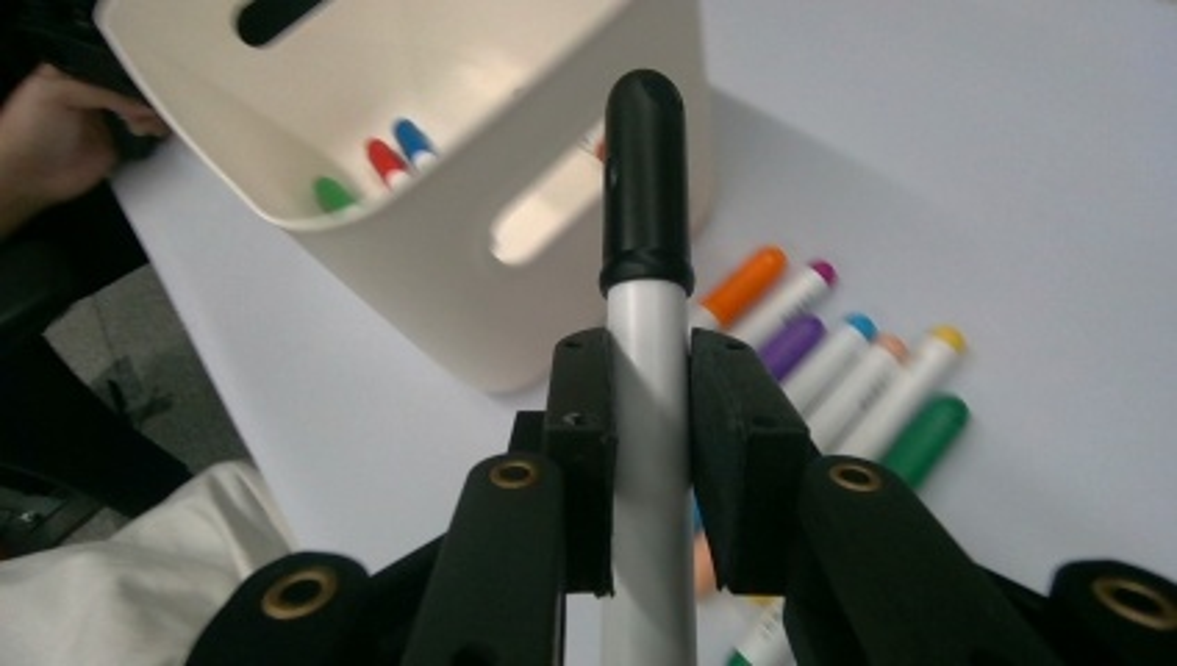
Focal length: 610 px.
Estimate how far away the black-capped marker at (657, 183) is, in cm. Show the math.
Physical size ≈ 1.5 cm
Opposite edges: (603, 183), (687, 183)
Apparent size = 687 - 603 = 84 px
Distance from the camera = focal length · physical size / apparent size = 610 · 1.5 / 84 = 10.9 cm
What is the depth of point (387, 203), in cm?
16.8
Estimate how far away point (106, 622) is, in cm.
32.9
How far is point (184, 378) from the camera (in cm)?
133.8
